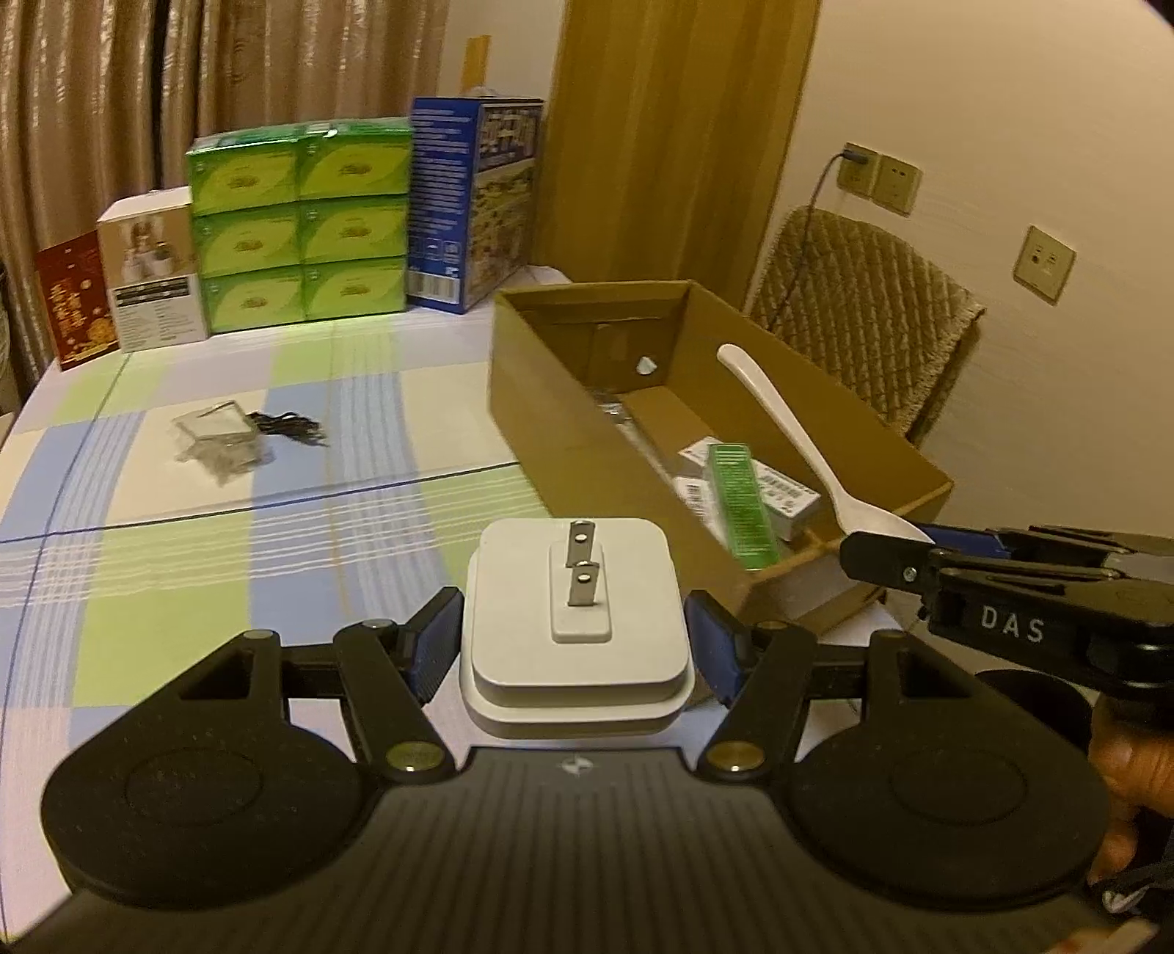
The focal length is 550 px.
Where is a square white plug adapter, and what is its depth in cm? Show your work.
Position in the image: (577, 641)
Edges: (463, 629), (684, 627)
Size in pixels = √((684 - 463)² + (629 - 627)²) = 221 px
Real size ≈ 5.4 cm
Distance from the camera = focal length × real size / size in pixels = 550 × 5.4 / 221 = 13.4 cm
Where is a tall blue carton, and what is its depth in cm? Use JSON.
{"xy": [470, 210], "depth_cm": 60.1}
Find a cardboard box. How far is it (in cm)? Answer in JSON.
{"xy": [642, 343], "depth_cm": 55.6}
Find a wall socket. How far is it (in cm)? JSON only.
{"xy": [899, 180], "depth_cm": 71.1}
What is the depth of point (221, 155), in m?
0.43
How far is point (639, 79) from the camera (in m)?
0.70
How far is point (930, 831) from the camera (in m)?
0.04
